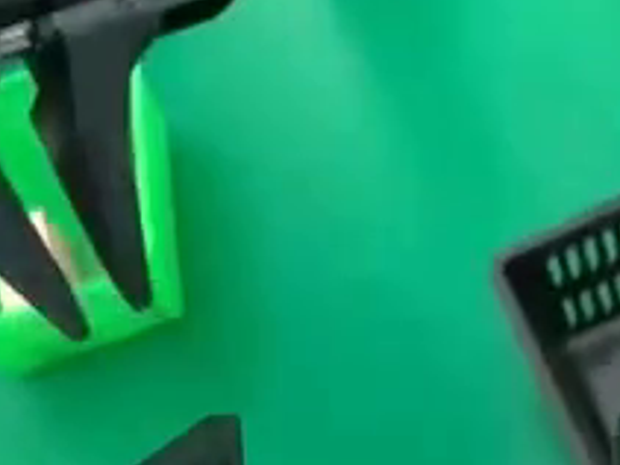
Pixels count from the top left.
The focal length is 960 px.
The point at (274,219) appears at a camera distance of 17.6 inches.
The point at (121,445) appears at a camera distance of 16.0 inches.
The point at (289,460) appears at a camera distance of 14.6 inches.
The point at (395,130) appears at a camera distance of 17.7 inches.
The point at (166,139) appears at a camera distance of 19.6 inches.
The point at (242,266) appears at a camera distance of 17.2 inches.
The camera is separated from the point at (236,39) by 20.9 inches.
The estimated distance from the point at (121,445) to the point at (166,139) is 6.6 inches.
